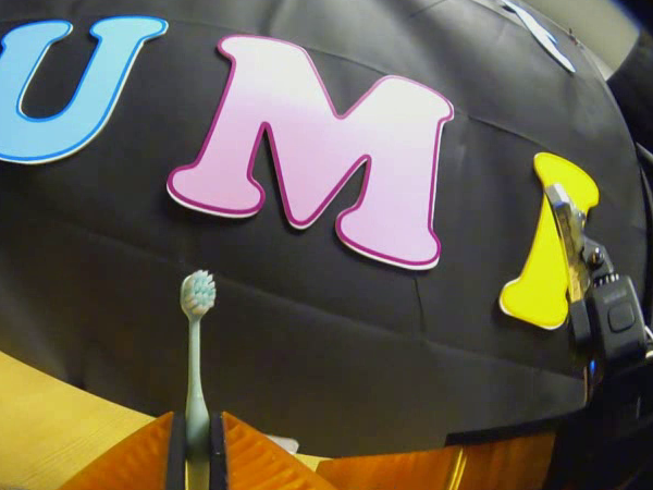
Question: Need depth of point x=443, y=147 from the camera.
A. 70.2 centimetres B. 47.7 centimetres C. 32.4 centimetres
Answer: B

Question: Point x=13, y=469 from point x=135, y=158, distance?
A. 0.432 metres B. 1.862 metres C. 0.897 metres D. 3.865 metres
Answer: A

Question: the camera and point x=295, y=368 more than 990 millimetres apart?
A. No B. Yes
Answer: A

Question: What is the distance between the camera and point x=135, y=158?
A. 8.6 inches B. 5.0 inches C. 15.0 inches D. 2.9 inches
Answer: C

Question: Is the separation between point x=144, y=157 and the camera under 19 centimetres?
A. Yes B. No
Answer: B

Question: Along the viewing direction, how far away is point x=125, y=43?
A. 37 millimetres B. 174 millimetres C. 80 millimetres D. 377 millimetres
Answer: D

